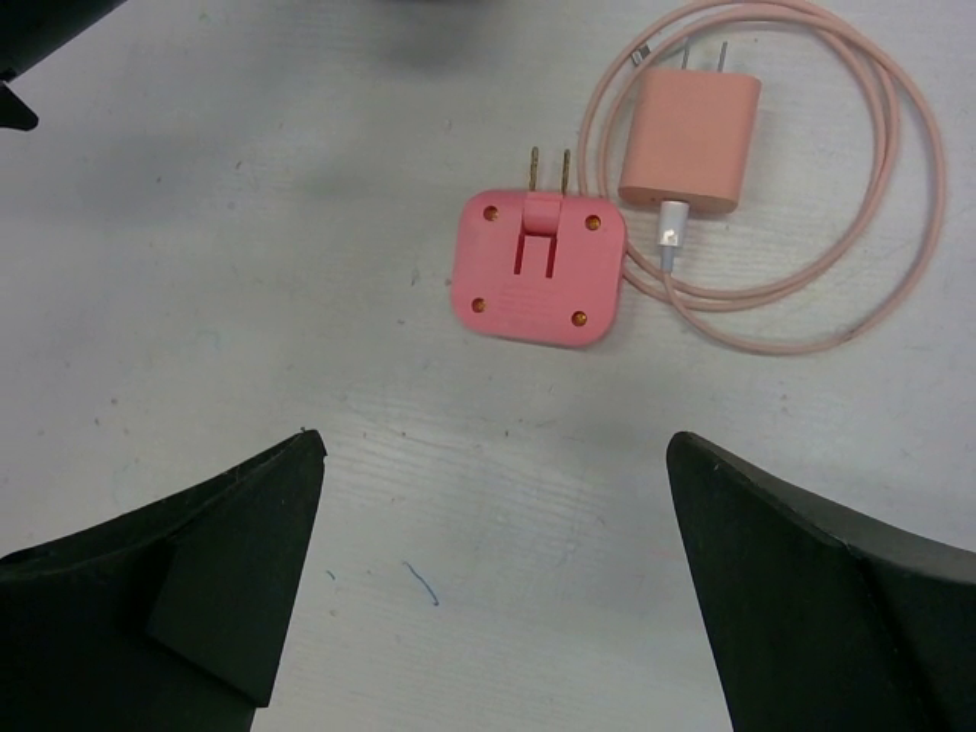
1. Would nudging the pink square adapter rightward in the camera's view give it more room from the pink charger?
no
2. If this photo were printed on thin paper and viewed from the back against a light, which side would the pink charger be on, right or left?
left
